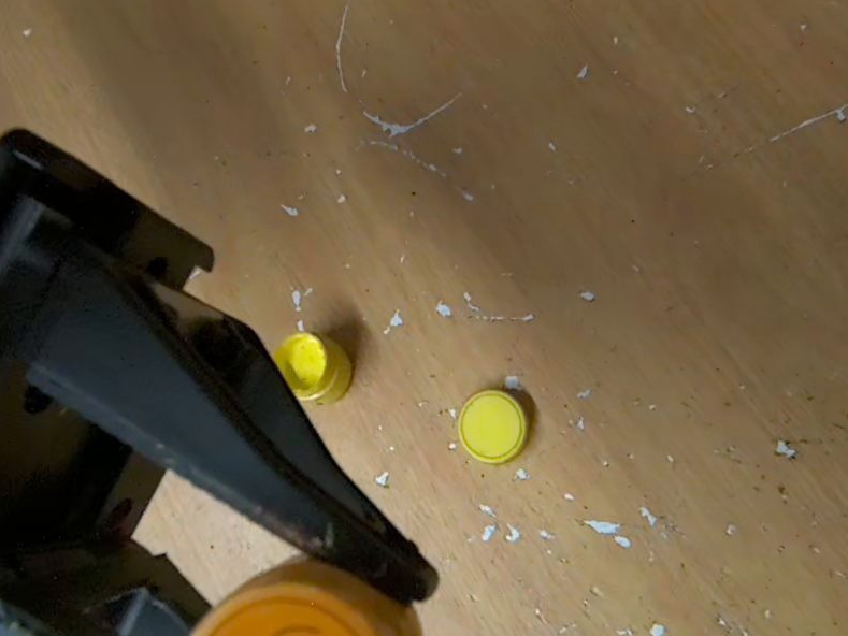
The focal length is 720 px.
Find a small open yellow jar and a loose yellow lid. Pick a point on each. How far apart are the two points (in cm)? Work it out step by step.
Small open yellow jar: pixel (315, 363), depth ≈ 36.0 cm
Loose yellow lid: pixel (494, 425), depth ≈ 34.2 cm
Offset across the image ≈ 9.0 cm
Depth offset = 36.0 - 34.2 = 1.8 cm
Straight-line distance = √(offset across the image² + depth offset²) = √(9.0² + 1.8²) = 9.2 cm
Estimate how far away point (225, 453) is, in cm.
12.0
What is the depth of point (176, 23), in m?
0.459
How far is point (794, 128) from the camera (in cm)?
32.4
